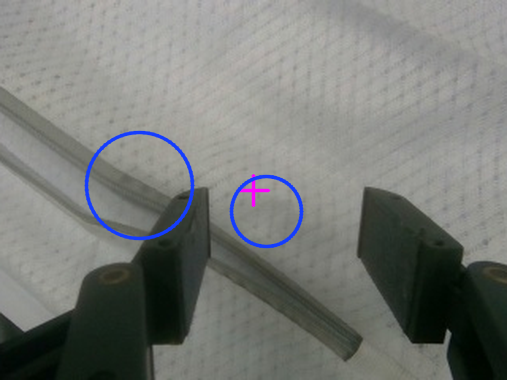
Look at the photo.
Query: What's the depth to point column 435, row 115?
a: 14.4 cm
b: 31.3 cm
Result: a: 14.4 cm
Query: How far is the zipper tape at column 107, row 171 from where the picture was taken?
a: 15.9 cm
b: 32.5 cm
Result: a: 15.9 cm
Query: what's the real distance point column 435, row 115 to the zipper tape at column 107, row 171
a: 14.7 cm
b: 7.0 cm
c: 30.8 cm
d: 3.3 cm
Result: a: 14.7 cm
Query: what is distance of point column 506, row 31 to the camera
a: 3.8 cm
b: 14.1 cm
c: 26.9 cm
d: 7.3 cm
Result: b: 14.1 cm
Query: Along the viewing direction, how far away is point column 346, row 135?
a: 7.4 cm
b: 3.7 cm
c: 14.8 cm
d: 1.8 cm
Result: c: 14.8 cm
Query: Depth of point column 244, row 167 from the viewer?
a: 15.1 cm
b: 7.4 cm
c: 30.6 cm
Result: a: 15.1 cm
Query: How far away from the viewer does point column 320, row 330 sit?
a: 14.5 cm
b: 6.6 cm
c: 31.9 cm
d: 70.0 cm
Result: a: 14.5 cm
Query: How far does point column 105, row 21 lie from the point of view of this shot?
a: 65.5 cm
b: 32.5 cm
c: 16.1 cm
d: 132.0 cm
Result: c: 16.1 cm
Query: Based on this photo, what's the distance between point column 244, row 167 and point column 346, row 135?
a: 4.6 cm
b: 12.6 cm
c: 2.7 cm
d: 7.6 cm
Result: a: 4.6 cm
